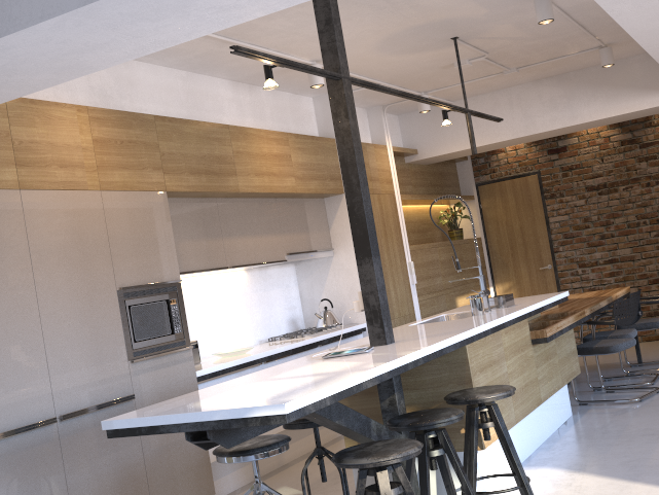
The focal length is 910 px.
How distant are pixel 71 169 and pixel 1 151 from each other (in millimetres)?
480

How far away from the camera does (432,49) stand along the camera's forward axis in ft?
22.7

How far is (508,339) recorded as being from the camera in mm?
5410

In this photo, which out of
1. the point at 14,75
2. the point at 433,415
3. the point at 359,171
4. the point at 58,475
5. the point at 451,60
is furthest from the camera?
the point at 451,60

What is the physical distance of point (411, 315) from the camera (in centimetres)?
871

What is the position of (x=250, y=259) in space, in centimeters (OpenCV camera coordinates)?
(-58, 9, 671)

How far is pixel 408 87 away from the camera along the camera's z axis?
8237 mm

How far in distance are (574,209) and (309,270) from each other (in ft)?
13.1

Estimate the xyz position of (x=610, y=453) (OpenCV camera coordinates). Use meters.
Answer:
(1.67, 1.22, 5.43)

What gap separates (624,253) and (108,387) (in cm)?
715

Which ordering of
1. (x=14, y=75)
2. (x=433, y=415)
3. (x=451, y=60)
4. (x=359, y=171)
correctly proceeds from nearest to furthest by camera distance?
(x=14, y=75)
(x=433, y=415)
(x=359, y=171)
(x=451, y=60)

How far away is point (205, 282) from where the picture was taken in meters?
6.85

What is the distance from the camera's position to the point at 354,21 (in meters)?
5.76

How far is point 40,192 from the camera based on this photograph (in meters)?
4.66

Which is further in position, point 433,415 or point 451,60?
point 451,60

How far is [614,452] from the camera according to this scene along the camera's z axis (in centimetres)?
543

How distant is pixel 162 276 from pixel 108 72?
129 cm

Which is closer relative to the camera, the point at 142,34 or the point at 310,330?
the point at 142,34

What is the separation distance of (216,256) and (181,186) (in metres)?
0.74

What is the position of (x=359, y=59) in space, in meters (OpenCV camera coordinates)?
(0.22, -1.40, 6.81)

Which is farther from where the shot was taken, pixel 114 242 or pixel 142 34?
pixel 114 242

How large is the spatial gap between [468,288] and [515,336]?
4749 mm

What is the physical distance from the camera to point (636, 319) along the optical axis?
23.5 feet
